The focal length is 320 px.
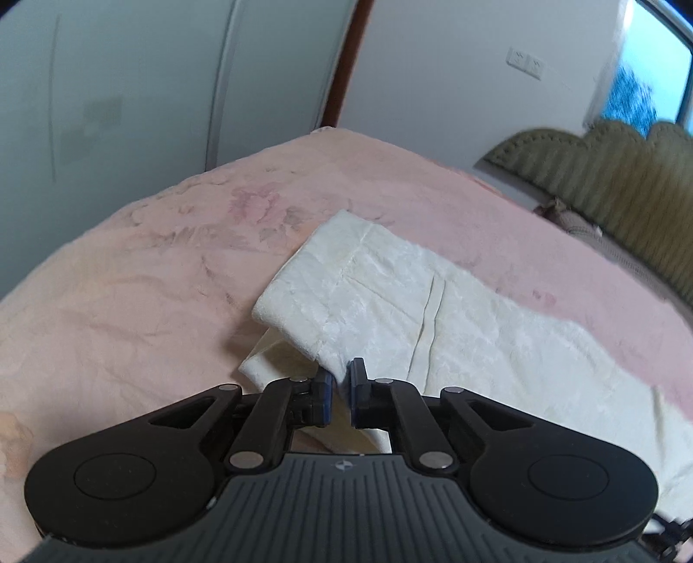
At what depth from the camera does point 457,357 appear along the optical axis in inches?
9.20

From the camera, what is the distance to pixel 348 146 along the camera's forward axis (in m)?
0.602

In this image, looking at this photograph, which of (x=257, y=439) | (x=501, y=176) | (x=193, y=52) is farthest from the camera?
(x=501, y=176)

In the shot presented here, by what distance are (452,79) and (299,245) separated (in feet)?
4.903

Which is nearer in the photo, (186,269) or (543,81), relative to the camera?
(186,269)

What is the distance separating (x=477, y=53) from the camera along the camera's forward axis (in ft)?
3.741

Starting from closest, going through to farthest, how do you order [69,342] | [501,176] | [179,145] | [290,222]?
[69,342] → [290,222] → [179,145] → [501,176]

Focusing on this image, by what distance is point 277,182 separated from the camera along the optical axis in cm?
37.8

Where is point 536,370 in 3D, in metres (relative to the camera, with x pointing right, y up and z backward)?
(0.176, -0.069, -0.255)

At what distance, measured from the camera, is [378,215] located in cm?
40.7

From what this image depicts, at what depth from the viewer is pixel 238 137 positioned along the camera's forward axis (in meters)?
0.948

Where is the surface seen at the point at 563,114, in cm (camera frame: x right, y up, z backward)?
(106.4, 87.4, -112.7)

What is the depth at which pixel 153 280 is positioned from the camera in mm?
204

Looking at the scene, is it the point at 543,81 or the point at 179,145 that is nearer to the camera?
the point at 179,145

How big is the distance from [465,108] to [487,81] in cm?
19.0

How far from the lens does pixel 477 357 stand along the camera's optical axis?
0.242 meters

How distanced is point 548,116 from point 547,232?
1024 millimetres

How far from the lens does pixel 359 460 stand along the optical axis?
0.062 m

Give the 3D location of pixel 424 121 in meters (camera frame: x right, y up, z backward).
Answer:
(0.400, 0.864, -1.427)

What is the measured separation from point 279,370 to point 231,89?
94.3 centimetres

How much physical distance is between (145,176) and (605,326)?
98.0 centimetres

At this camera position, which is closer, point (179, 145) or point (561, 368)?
point (561, 368)

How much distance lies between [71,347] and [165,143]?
0.700m
